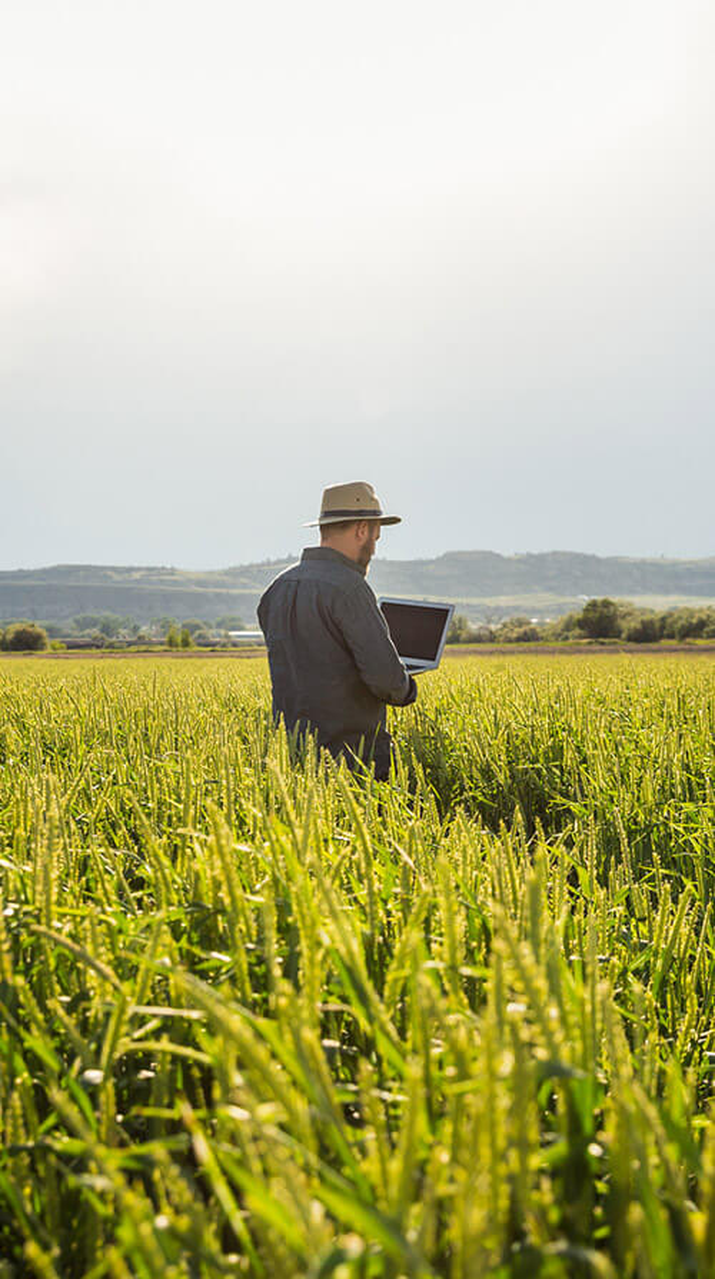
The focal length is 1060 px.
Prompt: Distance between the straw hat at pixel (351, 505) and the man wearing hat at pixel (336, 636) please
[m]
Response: 0.41

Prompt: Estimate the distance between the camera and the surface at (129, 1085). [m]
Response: 1.26

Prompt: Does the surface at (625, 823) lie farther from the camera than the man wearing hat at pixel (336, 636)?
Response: Nope.

